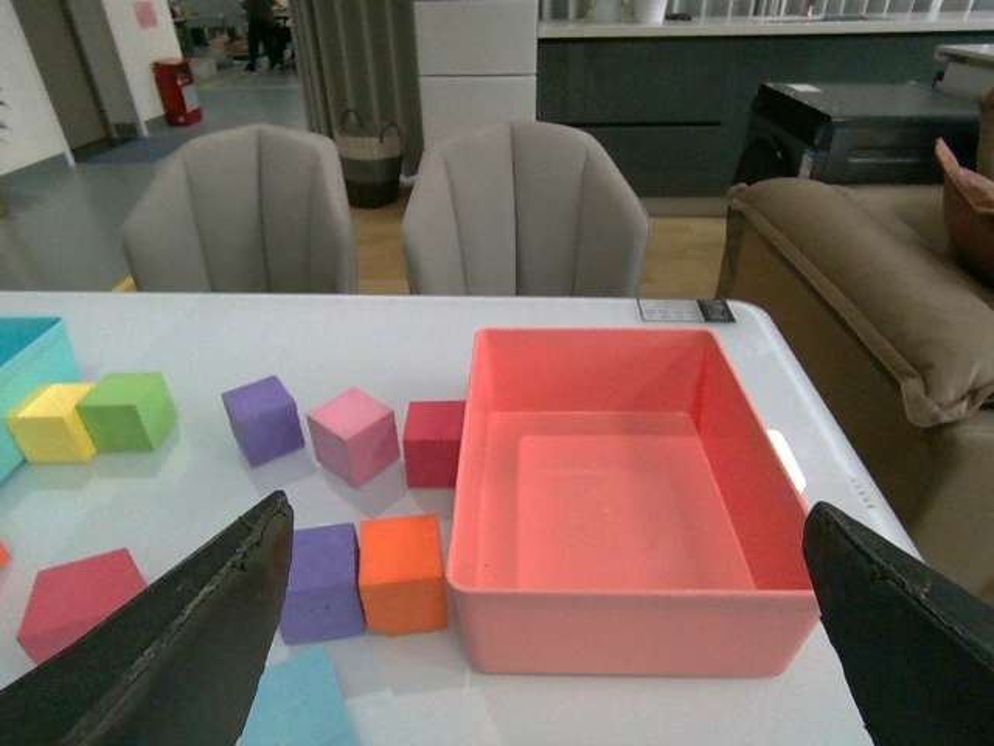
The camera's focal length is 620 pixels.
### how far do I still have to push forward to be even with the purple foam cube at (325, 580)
22.4 cm.

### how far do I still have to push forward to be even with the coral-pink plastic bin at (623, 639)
18.7 cm.

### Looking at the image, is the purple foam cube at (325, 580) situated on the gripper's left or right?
Left.

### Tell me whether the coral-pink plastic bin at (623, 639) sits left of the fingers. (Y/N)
N.

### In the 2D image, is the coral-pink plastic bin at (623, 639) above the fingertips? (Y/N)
N.

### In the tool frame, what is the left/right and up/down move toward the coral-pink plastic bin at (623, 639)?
Right 7.4 cm, down 27.8 cm.

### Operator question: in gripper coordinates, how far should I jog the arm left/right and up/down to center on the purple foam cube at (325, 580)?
Left 12.8 cm, down 26.4 cm.

